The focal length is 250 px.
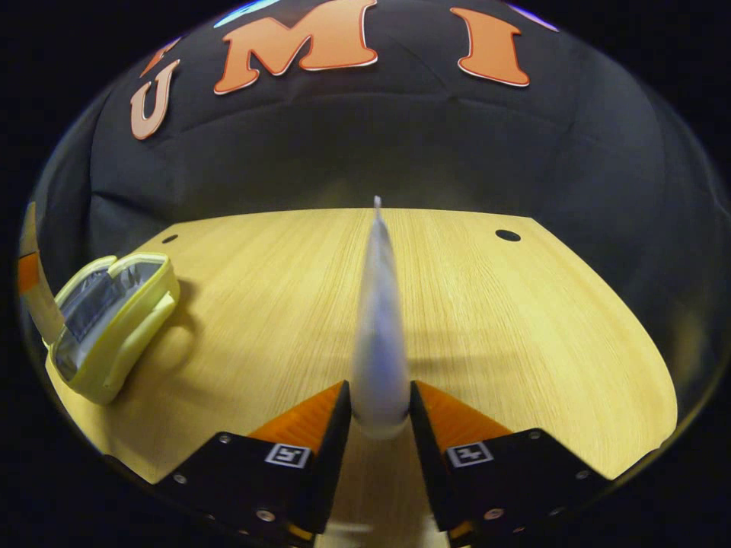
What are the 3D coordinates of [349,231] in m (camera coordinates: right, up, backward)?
(-0.031, 0.092, -0.464)

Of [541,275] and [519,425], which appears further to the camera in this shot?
[541,275]

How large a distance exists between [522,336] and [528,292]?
95 millimetres

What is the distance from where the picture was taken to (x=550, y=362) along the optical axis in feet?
0.593

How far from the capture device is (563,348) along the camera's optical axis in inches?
7.53

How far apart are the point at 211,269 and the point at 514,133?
0.685 metres

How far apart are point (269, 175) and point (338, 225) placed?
230mm

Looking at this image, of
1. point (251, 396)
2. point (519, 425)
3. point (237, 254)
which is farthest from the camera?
point (237, 254)

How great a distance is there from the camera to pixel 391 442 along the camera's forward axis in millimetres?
141

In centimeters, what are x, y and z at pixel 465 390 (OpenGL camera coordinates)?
(8.5, -11.2, -17.6)

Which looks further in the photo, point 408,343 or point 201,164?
point 201,164

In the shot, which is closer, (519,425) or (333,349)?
(519,425)

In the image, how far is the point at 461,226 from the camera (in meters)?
0.471

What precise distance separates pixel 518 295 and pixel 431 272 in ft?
0.419

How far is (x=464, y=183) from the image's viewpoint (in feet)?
1.614

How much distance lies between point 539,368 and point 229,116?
730mm

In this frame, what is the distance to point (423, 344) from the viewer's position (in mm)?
227

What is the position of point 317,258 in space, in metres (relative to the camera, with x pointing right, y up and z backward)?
(-0.076, 0.028, -0.386)

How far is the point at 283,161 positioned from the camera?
48.2 cm

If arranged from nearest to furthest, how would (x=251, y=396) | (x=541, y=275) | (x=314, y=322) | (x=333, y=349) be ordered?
1. (x=251, y=396)
2. (x=333, y=349)
3. (x=314, y=322)
4. (x=541, y=275)

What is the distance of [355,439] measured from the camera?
0.471ft

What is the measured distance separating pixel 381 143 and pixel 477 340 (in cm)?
44.9

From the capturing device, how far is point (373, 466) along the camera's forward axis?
122mm
